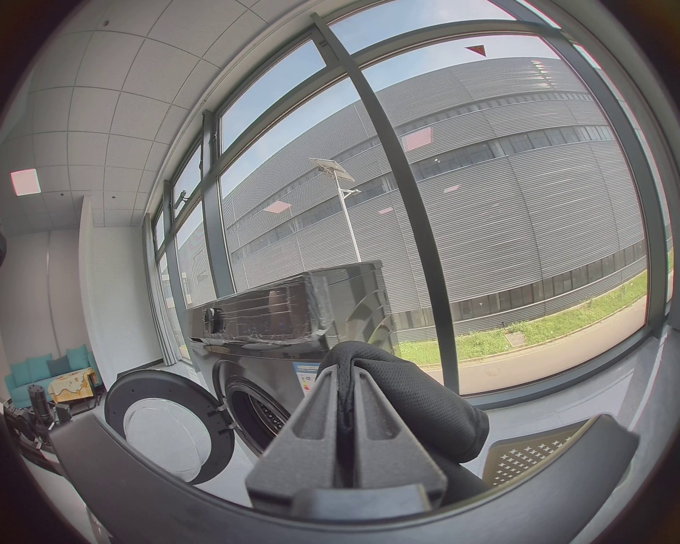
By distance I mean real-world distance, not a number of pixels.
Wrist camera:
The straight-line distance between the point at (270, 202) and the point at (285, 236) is 278 mm.
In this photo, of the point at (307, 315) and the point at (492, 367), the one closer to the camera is the point at (307, 315).
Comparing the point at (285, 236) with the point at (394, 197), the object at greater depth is the point at (285, 236).
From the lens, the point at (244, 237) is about 1289 mm away.
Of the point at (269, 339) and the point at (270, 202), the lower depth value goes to the point at (269, 339).
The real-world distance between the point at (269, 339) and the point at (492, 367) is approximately 958 mm.
